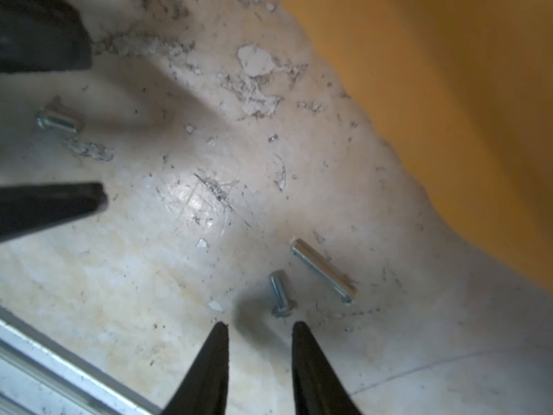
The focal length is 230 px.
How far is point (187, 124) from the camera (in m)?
0.087
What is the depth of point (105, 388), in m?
0.118
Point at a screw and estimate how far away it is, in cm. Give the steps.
Position in the image: (286, 307)
Endpoints: (281, 270), (285, 316)
Size in pixels = sqrt((285 - 281)**2 + (316 - 270)**2) = 46 px
Physical size ~ 2.1 cm
Depth = focal length * physical size / size in pixels = 230 * 2.1 / 46 = 10.5 cm
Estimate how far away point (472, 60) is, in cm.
7.5
